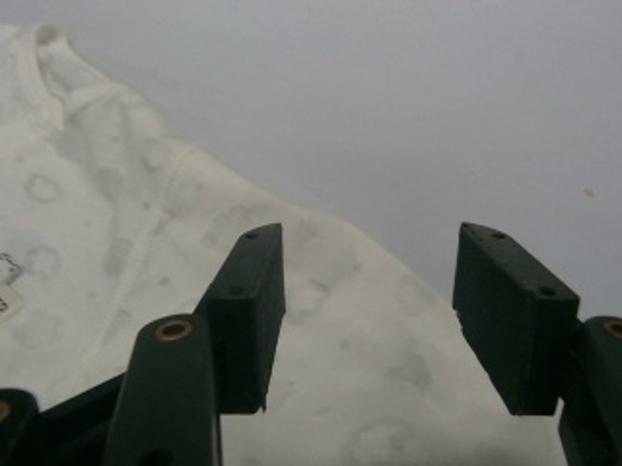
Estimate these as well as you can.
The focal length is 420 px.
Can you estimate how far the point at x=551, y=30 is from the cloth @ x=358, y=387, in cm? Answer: Around 22.3 cm
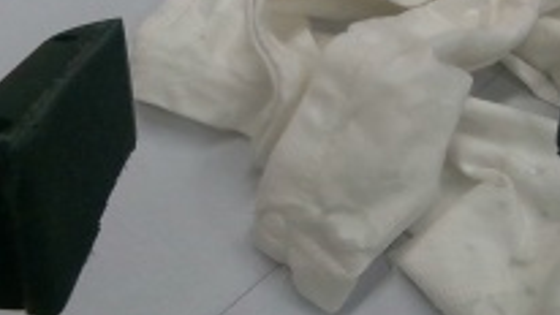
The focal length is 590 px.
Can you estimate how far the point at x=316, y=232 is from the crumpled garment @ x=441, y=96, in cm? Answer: Around 6.3 cm
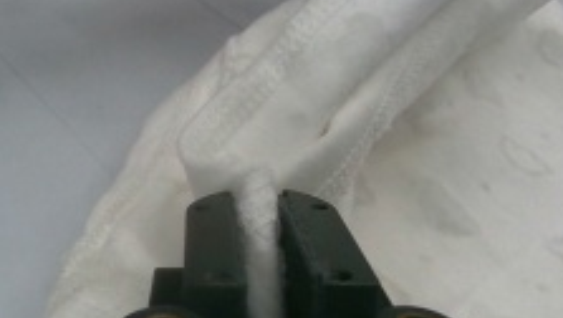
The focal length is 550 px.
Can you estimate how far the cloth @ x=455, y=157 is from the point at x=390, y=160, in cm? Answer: Around 2.3 cm
